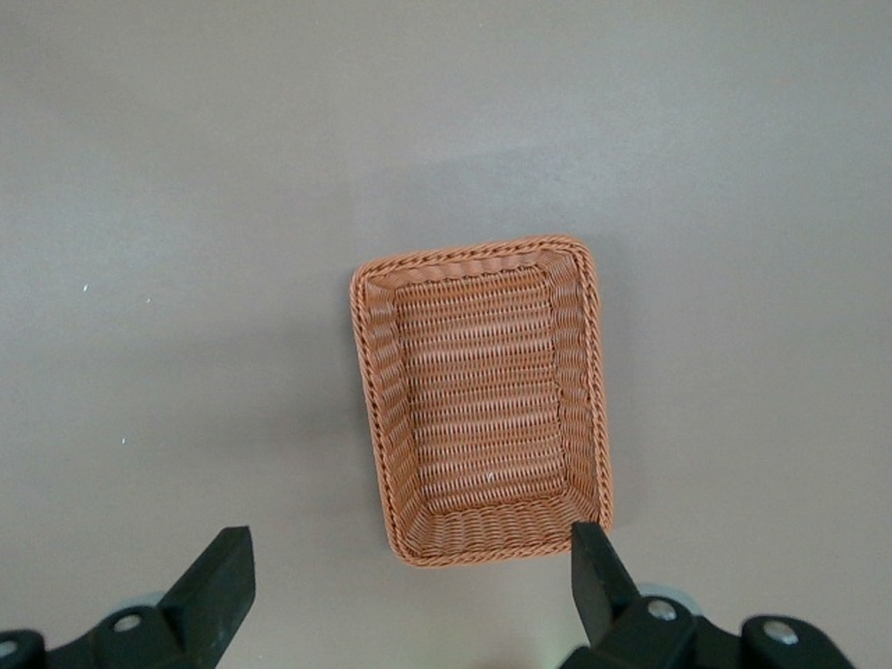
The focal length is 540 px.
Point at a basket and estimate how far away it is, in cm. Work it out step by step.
Position in the image: (478, 344)
Endpoints: (468, 247), (507, 558)
Span in the image = sqrt((507 - 468)^2 + (558 - 247)^2) = 313 px
True span: about 33.7 cm
Depth = focal length * true span / span in the image = 540 * 33.7 / 313 = 58.1 cm
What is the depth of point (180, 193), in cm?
58.1
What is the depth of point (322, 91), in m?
0.558
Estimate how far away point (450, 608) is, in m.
0.660
